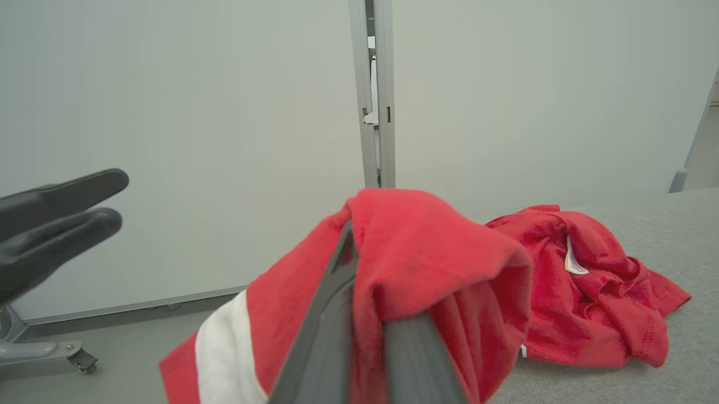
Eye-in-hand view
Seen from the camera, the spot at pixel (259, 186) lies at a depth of 0.697m.
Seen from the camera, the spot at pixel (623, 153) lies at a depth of 0.826m.
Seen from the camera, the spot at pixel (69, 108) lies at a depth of 0.567m.
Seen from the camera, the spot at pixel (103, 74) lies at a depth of 0.555m.
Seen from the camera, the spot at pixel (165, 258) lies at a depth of 0.724m.
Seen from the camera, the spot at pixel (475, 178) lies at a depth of 0.780m.
